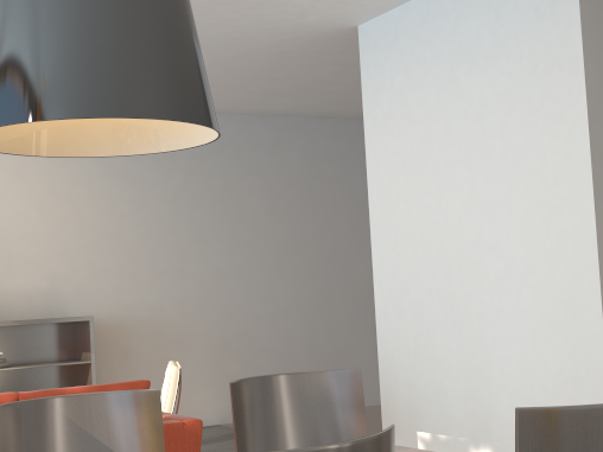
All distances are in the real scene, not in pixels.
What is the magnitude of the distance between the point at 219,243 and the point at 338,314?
1.58 metres

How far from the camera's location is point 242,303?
1081 centimetres

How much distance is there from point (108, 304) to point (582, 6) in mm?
5964

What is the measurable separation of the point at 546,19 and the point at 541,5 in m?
0.09

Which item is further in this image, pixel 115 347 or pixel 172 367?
pixel 115 347

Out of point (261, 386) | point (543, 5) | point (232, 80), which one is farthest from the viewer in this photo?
point (232, 80)

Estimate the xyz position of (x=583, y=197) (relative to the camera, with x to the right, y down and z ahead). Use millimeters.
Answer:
(1514, -153, 5590)

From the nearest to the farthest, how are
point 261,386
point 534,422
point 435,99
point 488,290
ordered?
1. point 534,422
2. point 261,386
3. point 488,290
4. point 435,99

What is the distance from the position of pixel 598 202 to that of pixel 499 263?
0.88 meters

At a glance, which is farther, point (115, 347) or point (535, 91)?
point (115, 347)

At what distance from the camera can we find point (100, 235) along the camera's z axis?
400 inches

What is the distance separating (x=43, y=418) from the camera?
3078mm

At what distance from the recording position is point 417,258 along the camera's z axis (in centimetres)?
699

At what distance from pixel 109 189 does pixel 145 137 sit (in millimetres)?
7676

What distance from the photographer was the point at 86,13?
87.6 inches

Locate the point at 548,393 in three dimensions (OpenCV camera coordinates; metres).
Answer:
(1.39, 0.94, 5.86)

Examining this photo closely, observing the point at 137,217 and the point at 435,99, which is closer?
the point at 435,99

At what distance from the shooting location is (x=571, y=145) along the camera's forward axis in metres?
5.66

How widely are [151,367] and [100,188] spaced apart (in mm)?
1801

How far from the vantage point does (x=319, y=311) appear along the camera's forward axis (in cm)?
1122

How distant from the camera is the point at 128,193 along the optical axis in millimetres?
10337

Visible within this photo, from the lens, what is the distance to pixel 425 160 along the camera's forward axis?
6880 mm

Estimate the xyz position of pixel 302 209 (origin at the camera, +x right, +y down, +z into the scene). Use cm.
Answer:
(1, -18, 1123)
